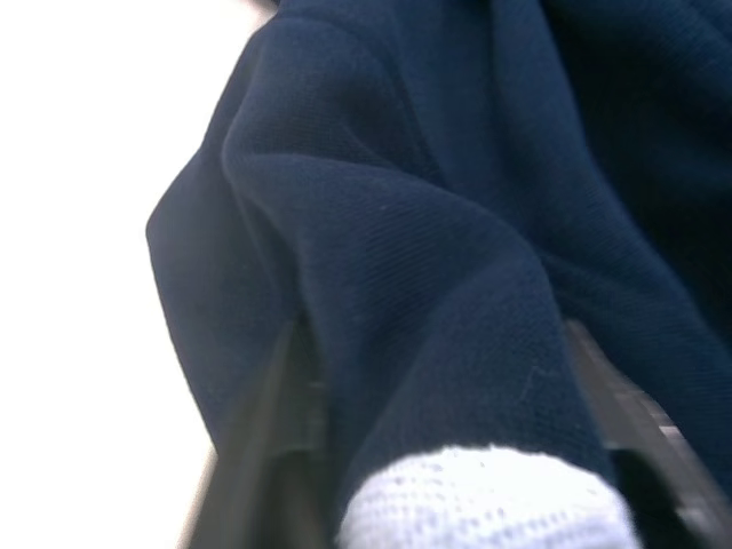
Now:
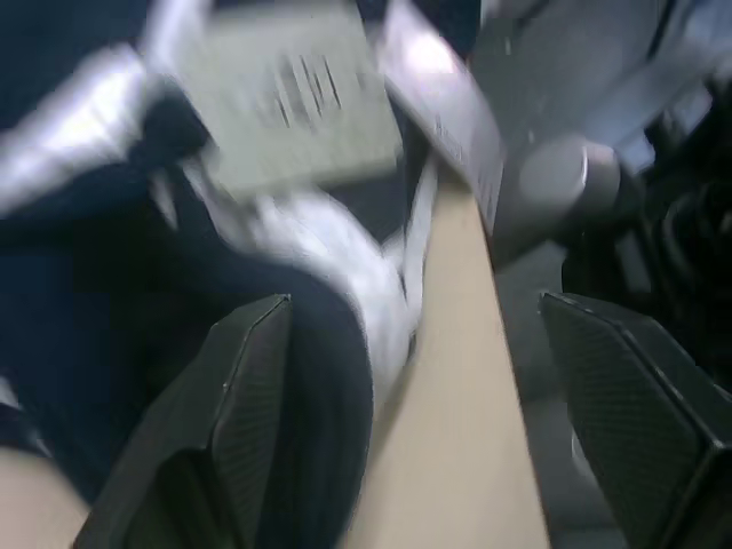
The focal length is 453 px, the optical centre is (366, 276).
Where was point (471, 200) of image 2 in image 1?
out of view
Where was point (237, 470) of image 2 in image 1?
on the gripper
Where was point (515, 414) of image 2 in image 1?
out of view
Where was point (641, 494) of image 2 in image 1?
on the gripper
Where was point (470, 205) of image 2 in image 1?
out of view
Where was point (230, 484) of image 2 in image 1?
on the gripper
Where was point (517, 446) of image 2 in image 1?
out of view
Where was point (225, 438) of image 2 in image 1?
on the gripper
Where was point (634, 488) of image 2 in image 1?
on the gripper
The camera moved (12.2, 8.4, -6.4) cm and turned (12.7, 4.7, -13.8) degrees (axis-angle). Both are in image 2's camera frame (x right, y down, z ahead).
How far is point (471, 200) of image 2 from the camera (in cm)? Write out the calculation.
In image 1: out of view, so can't triangulate
Depth ≈ 24.0 cm
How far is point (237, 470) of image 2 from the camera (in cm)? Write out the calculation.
In image 1: it moves with the camera, so can't triangulate
Depth ≈ 6.4 cm
